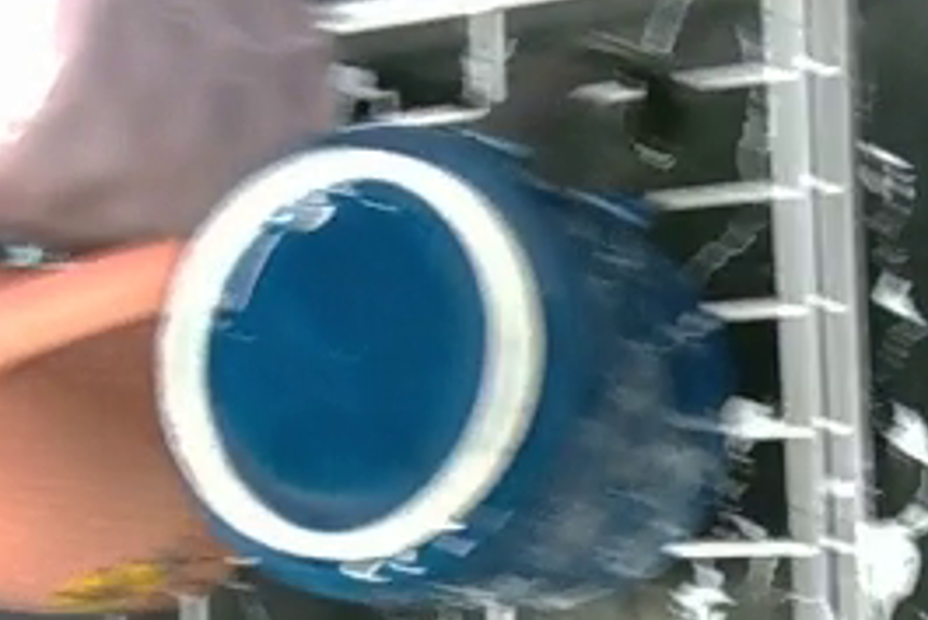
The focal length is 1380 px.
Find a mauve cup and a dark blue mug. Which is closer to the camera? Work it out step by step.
Mauve cup: pixel (8, 36), depth ~ 25.7 cm
Dark blue mug: pixel (446, 387), depth ~ 22.7 cm
Comparison: 22.7 < 25.7
Closer to the camera: dark blue mug
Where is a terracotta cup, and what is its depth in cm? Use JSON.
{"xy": [19, 485], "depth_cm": 26.5}
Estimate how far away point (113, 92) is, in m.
0.268
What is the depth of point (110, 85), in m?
0.267
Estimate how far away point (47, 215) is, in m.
0.282
